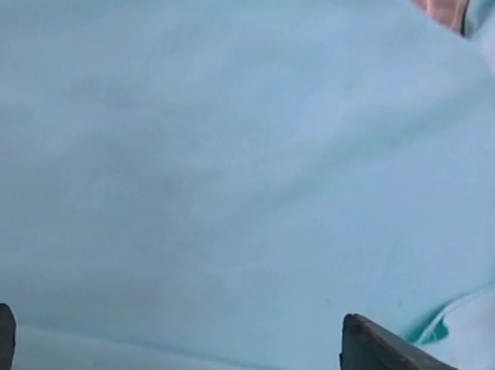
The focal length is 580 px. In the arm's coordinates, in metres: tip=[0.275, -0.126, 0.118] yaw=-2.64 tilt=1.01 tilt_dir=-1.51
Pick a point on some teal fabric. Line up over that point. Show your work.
Teal fabric: pixel (148, 122)
Spot straight below the gripper: (40, 295)
Gap right in the image ~ 0.049 m
Gap up in the image ~ 0.076 m
Image right, in the arm's axes = (cos(yaw), sin(yaw)) = (cos(-2.64), sin(-2.64)) = (-0.877, -0.481)
Image up, in the arm's axes = (-sin(yaw), cos(yaw)) = (0.481, -0.877)
Move = gap right * image right + gap up * image up = 0.049 * (-0.877, -0.481) + 0.076 * (0.481, -0.877) = (-0.006, -0.090) m
Target = tip + move = (0.275, -0.126) + (-0.006, -0.090) = (0.269, -0.216) m
Length of the move = sqrt((-0.006)**2 + (-0.090)**2) = 0.090 m
Already lined up (within 0.02 m)? 0.090 >= 0.02, so no
